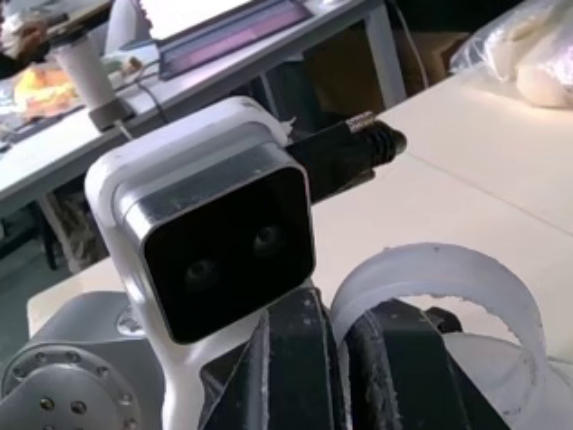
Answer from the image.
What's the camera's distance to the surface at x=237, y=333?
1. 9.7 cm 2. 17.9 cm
2

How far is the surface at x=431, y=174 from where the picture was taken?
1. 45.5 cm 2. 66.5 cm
2

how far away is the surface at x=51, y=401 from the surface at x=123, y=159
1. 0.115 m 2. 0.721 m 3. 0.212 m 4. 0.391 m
1

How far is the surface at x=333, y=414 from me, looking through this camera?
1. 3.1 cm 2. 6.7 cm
2

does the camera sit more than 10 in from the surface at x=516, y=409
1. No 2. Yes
1

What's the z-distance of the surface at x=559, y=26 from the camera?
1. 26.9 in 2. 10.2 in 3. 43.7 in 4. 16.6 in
1

